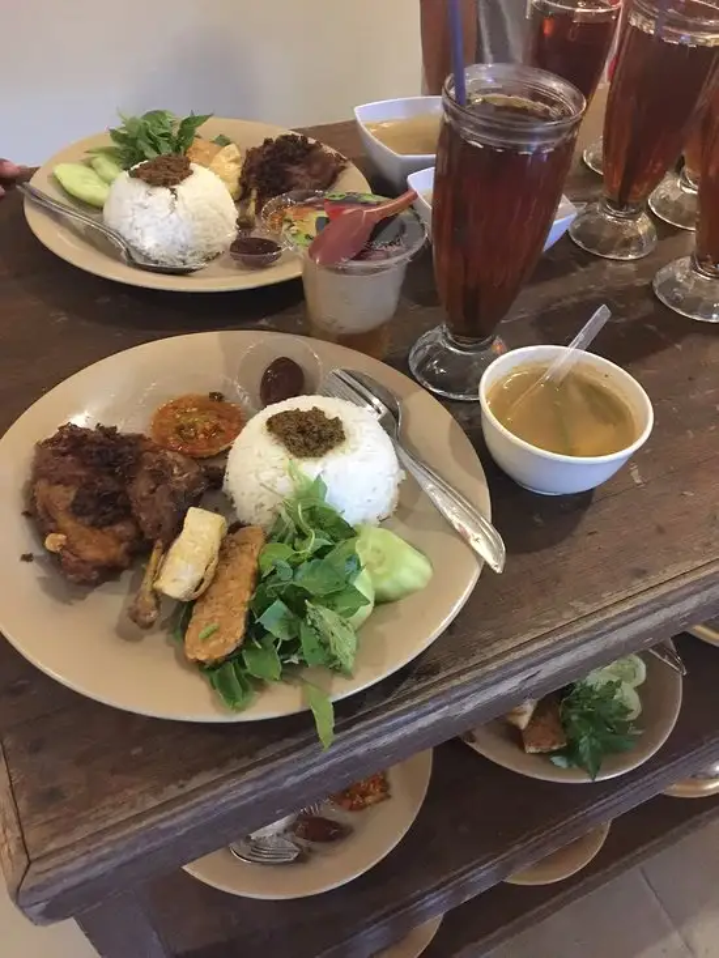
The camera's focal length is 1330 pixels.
Q1. dist the small white bowl at x=554, y=463 to the white plate on lower shelf at x=328, y=858?
A1. 352 millimetres.

Q2. Okay, and how long is the beige rimmed plate at x=132, y=276?
A2. 232 millimetres.

Q3. Which is farther from the spot the photo was taken from, the glass of dark drink at x=490, y=211 or the white plate on lower shelf at x=328, y=858?
A3. The white plate on lower shelf.

Q4. Determine whether the green leafy garnish at x=300, y=605 is wider than 40 millimetres.
A4. Yep.

